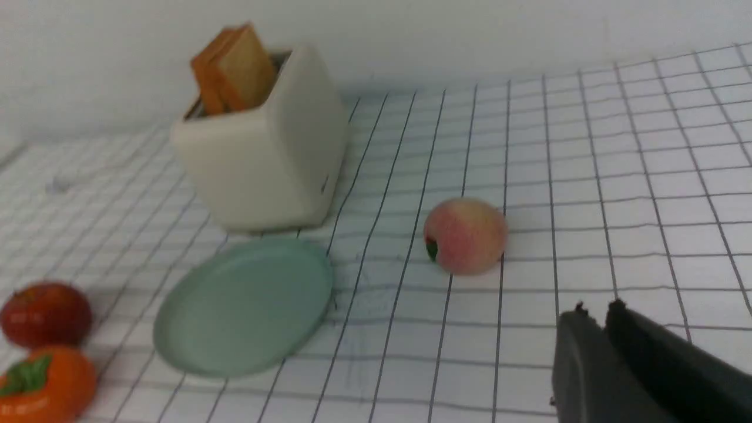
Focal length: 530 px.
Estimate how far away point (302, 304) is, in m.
0.531
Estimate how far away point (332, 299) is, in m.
0.537
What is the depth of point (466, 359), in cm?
44.4
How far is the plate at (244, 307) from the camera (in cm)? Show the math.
Real size ≈ 18.4 cm
Edges: (156, 350), (332, 271)
Apparent size = √((332 − 156)² + (350 − 271)²) = 193 px
Distance = focal length × real size ÷ apparent size = 530 × 18.4 ÷ 193 = 50.5 cm
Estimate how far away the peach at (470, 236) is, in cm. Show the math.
Real size ≈ 7.5 cm
Edges: (424, 232), (506, 240)
Apparent size = √((506 − 424)² + (240 − 232)²) = 82 px
Distance = focal length × real size ÷ apparent size = 530 × 7.5 ÷ 82 = 48.5 cm
